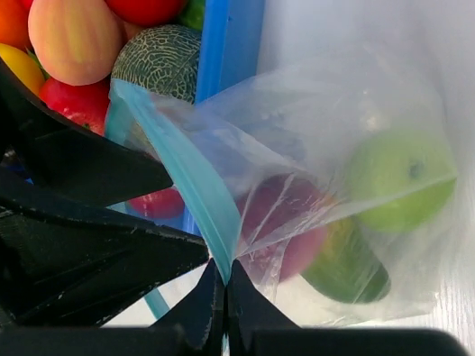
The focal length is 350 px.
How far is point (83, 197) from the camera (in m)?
0.210
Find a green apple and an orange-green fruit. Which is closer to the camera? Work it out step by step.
Green apple: at (401, 170), depth ~ 26.8 cm
Orange-green fruit: at (24, 68), depth ~ 33.4 cm
Comparison: 26.8 < 33.4
Closer: green apple
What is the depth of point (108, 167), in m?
0.205
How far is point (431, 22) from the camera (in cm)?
28.1
